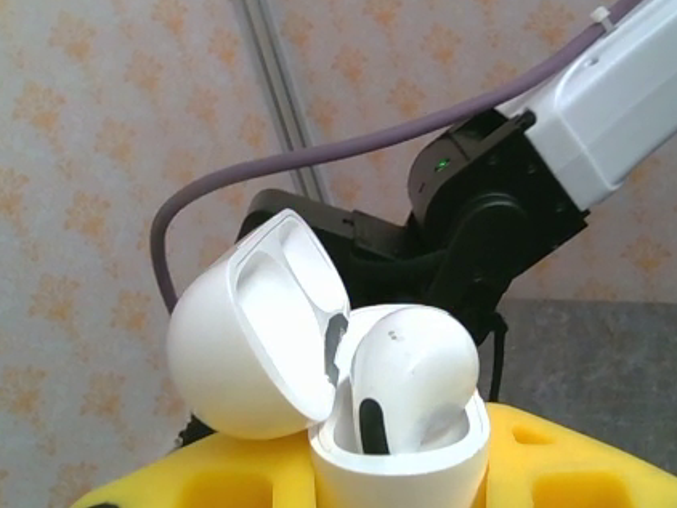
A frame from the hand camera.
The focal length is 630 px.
Pixel (188, 63) — depth, in cm? Answer in a sentence.
Pixel (188, 63) lies at roughly 82.3 cm from the camera.
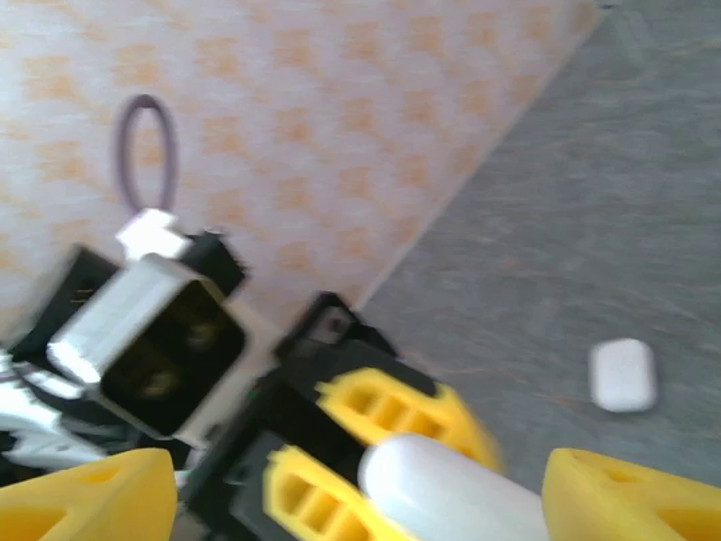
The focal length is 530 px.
Pixel (543, 388) — depth, in cm? Answer in a sentence.
Pixel (543, 388) lies at roughly 48.2 cm from the camera.
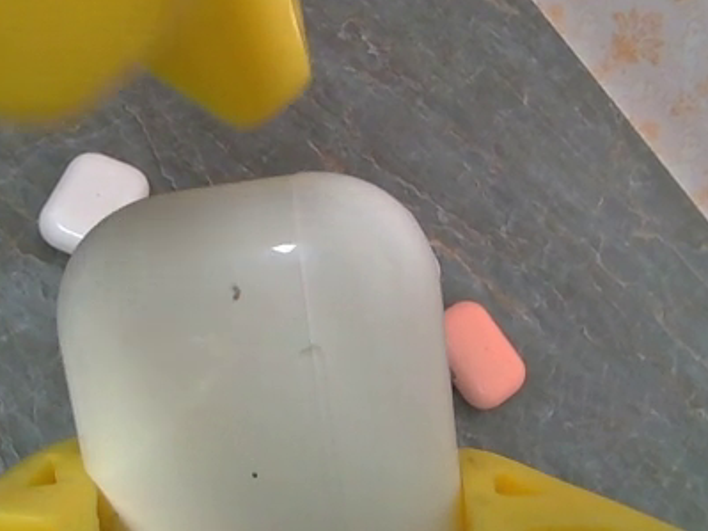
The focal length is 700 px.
Pixel (281, 412) — depth, in cm? Answer in a sentence.
Pixel (281, 412) lies at roughly 7.2 cm from the camera.
